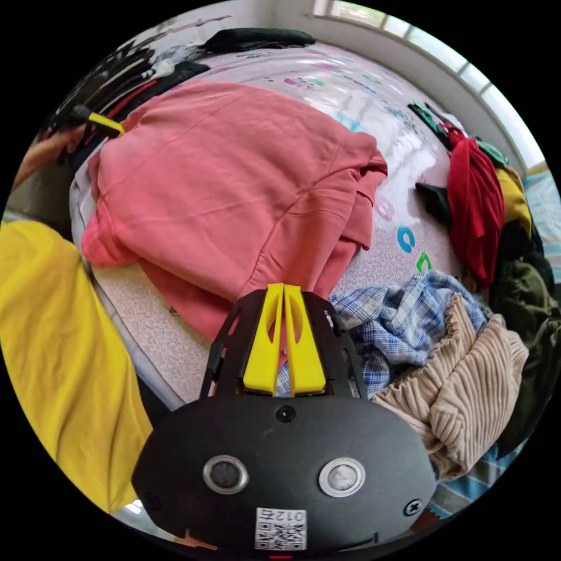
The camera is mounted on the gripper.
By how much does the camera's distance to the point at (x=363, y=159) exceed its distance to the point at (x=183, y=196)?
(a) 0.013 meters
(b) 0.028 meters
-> b
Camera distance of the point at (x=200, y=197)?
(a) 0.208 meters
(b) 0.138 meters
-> b
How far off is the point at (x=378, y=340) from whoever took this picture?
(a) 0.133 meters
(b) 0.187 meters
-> a
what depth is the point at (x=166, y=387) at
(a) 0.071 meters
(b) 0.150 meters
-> b
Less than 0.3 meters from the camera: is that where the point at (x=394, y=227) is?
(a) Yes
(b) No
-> a
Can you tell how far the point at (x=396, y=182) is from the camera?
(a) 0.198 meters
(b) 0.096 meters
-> a
